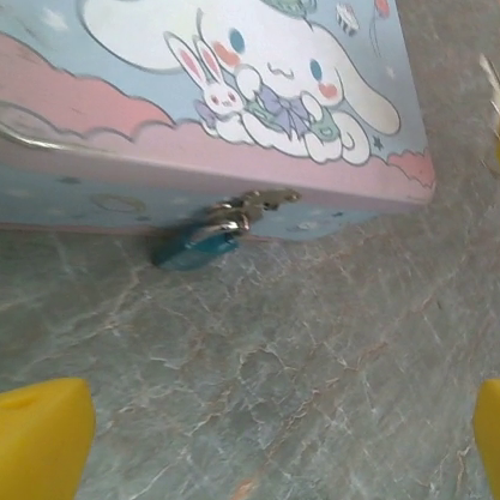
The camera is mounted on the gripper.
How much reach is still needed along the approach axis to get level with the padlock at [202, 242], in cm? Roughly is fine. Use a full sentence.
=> Along the gripper's pointing direction, the padlock at [202, 242] lies ahead of the fingertips by 8 centimeters.
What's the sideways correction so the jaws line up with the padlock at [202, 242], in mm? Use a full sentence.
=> The sideways correction needed to align the end effector with the padlock at [202, 242] is 30 millimeters left.
